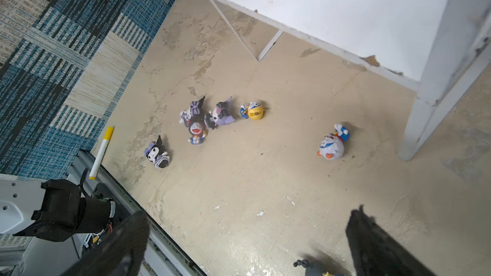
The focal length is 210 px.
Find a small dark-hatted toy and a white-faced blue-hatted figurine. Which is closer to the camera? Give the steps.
Small dark-hatted toy: at (155, 152), depth ~ 42.7 cm
White-faced blue-hatted figurine: at (332, 147), depth ~ 25.8 cm
Comparison: 25.8 < 42.7
Closer: white-faced blue-hatted figurine
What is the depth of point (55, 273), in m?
0.48
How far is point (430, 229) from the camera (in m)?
0.21
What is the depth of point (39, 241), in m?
0.57
